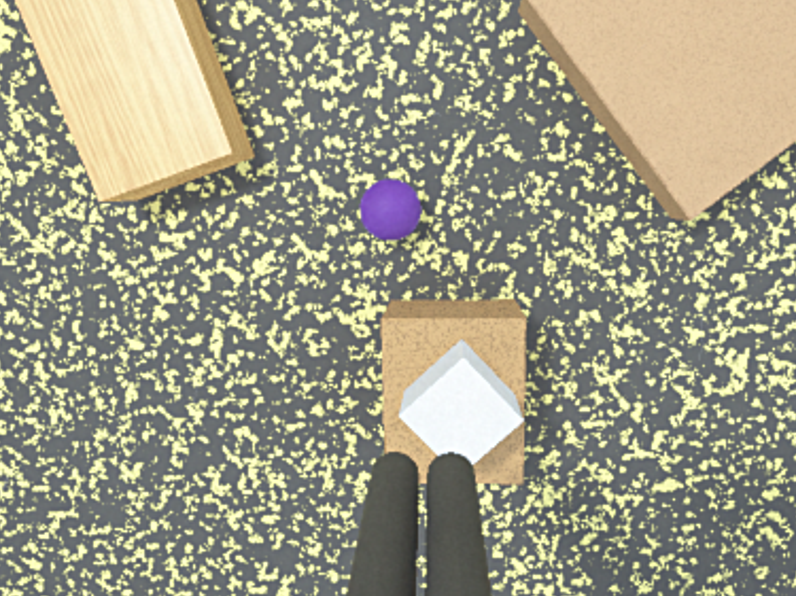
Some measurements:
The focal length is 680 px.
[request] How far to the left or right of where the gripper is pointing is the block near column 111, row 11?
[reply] 117 mm to the left.
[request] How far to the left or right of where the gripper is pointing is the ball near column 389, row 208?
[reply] 15 mm to the left.
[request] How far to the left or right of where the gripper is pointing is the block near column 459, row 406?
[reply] 11 mm to the right.
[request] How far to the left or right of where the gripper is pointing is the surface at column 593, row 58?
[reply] 62 mm to the right.
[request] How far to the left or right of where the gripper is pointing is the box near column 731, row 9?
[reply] 111 mm to the right.
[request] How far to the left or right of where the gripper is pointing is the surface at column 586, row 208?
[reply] 67 mm to the right.
